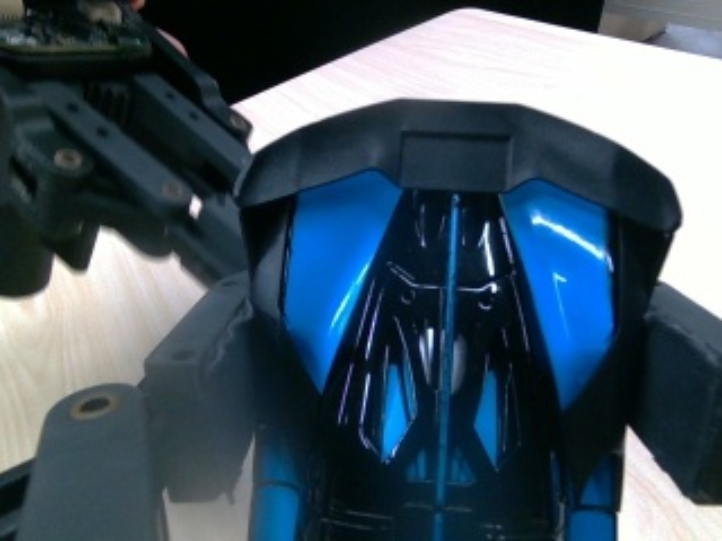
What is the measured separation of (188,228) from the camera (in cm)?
12.4

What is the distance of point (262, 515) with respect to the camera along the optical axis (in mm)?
77

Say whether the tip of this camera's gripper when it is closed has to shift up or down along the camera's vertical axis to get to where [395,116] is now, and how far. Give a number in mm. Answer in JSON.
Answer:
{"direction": "up", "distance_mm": 31}

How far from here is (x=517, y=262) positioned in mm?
75

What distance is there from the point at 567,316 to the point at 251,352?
0.05 m

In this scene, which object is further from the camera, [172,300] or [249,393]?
[172,300]

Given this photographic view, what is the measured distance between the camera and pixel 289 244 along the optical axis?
0.08m

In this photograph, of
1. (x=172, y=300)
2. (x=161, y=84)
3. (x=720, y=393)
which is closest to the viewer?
(x=720, y=393)

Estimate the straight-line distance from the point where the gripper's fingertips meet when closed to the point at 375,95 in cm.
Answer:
38.5

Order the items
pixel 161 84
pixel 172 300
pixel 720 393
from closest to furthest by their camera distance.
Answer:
1. pixel 720 393
2. pixel 161 84
3. pixel 172 300

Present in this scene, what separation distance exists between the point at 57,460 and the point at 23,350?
304 millimetres

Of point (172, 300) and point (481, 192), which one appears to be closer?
point (481, 192)

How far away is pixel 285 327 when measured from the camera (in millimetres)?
78

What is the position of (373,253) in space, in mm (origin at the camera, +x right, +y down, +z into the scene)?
(2, -3, 77)

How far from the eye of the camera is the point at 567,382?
7.4 cm

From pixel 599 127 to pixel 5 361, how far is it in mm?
416

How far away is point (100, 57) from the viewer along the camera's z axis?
5.74 inches

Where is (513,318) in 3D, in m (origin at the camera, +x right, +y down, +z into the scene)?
(0.024, 0.008, 0.076)

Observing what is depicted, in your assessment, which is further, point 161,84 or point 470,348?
point 161,84

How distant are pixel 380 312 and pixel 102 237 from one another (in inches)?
14.15

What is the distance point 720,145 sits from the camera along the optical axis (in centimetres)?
30.2

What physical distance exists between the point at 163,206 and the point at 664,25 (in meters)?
2.00

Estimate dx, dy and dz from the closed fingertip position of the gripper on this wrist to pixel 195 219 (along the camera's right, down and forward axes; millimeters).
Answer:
(-59, -20, 19)

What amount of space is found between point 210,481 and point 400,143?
57 millimetres

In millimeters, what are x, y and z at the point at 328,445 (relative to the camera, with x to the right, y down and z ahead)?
(-5, 28, 79)

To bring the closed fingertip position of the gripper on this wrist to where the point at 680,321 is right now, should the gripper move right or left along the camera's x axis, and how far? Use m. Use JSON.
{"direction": "right", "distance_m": 0.033}

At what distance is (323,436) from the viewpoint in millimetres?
78
